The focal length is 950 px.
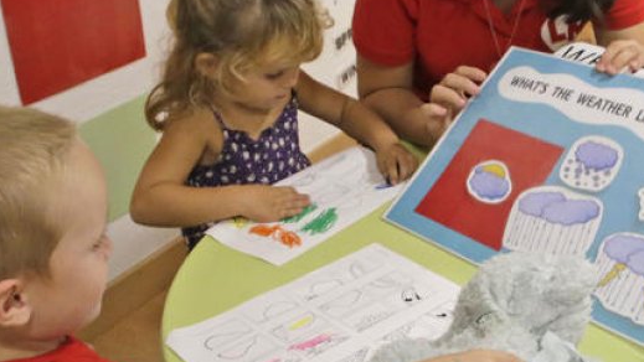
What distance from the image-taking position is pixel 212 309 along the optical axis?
3.66 ft

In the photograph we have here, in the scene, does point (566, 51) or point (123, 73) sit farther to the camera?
point (123, 73)

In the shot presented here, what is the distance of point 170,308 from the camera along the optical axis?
1.13 m

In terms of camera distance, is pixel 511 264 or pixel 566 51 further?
pixel 566 51

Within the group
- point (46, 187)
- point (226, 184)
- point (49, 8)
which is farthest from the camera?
point (49, 8)

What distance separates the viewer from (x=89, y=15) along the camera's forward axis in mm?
2090

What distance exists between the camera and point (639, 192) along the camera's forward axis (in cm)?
109

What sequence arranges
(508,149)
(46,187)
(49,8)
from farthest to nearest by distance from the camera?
(49,8) > (508,149) > (46,187)

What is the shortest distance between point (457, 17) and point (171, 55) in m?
0.49

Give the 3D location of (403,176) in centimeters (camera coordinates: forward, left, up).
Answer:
(139, -12, 1)

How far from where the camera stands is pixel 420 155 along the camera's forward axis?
149 cm

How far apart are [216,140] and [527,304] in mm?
755

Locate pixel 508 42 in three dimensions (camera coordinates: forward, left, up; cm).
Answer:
(166, -33, 25)

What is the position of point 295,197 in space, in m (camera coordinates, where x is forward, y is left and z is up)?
(1.32, 0.03, -0.02)

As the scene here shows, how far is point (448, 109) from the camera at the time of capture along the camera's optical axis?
4.47 feet

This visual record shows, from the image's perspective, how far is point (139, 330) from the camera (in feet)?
7.85

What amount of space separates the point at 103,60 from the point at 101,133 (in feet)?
0.55

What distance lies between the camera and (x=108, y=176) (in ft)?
7.25

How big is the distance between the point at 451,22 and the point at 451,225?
22.2 inches

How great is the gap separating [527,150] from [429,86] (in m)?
0.55

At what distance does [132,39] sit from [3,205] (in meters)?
1.44

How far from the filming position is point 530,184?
1.18 m

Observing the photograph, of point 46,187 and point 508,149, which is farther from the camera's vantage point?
point 508,149
